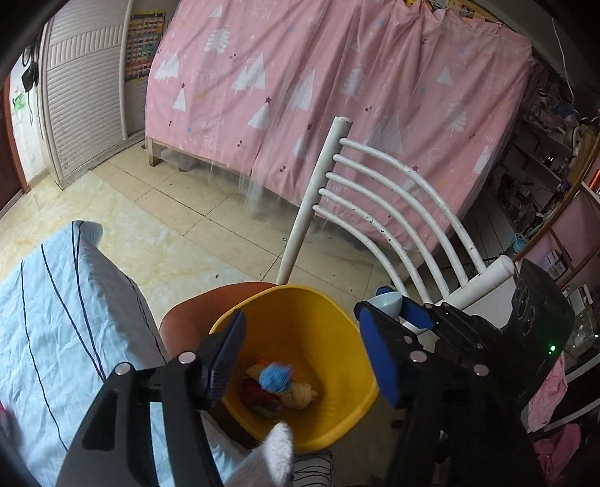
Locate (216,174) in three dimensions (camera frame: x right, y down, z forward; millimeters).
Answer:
(-515, -495, 1277)

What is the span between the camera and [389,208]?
34.4cm

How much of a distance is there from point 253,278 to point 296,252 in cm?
61.9

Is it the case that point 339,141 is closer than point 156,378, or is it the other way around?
point 156,378

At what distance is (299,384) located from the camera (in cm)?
42.5

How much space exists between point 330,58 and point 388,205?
851mm

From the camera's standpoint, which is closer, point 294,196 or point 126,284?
point 126,284

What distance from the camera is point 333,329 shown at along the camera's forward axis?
14.31 inches

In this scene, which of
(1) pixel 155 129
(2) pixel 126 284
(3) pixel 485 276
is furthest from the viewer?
(1) pixel 155 129

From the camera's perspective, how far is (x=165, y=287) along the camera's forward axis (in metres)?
0.925

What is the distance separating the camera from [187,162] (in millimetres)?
1384

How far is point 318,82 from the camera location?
804 millimetres

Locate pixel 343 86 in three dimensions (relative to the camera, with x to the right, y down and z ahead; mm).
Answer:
(188, -752, 812)

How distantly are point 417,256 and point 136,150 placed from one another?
7.590ft

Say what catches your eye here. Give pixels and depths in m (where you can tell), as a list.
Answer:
- funnel (384, 302): 0.171 m
- yellow bin (339, 420)
- pink curtain (338, 93): 0.832 m
- white chair (394, 209): 0.341 m
- table (56, 318)

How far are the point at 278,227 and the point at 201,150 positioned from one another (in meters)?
0.665

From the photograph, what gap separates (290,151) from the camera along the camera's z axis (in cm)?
100.5

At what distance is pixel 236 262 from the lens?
112.1 centimetres
